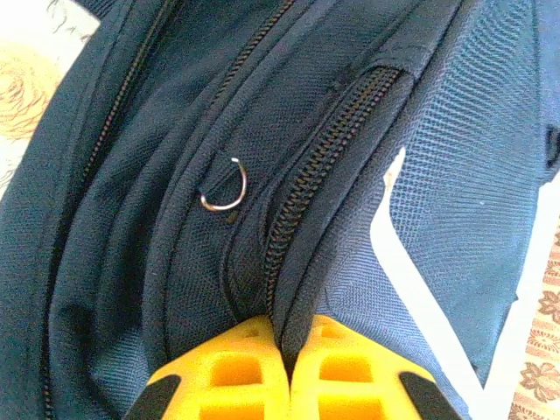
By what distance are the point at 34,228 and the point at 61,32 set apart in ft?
0.284

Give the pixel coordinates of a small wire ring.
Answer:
(224,192)

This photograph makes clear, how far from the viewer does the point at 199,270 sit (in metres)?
0.085

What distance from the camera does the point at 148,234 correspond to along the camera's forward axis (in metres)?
0.097

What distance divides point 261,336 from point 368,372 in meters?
0.025

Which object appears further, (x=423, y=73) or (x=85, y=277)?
(x=85, y=277)

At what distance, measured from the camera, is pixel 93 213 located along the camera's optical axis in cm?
9.4

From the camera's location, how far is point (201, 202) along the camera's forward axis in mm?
83

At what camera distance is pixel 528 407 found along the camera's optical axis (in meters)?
0.603

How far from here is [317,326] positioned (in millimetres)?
83

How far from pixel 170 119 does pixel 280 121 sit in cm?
3.4

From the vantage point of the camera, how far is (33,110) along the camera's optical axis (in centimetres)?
13.3

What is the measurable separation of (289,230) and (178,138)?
0.136 feet

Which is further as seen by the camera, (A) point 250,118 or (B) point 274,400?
(A) point 250,118

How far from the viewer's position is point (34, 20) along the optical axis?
0.428ft

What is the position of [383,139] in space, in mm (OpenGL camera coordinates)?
(21, 15, -70)

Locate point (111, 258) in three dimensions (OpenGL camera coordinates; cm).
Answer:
(-4.8, -1.3, -9.5)
